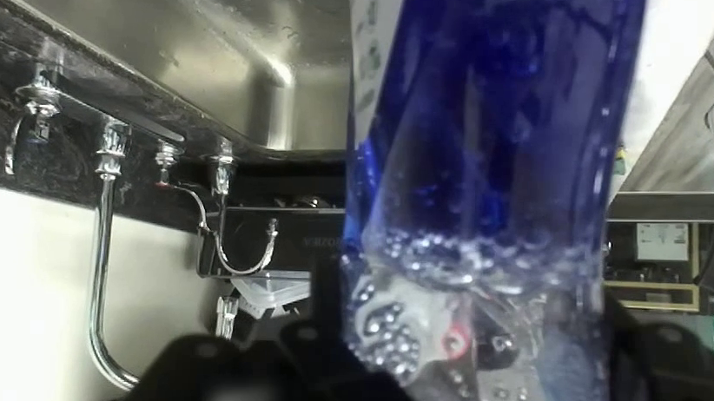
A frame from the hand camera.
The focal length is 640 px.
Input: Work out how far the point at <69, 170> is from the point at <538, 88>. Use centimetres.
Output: 64.6 centimetres
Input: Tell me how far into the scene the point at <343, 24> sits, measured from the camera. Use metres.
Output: 0.779 metres
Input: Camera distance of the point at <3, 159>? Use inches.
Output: 23.4 inches
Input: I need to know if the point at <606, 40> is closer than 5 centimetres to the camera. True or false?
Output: false
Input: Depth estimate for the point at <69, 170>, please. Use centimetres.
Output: 67.7 centimetres
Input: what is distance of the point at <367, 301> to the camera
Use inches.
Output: 5.4 inches
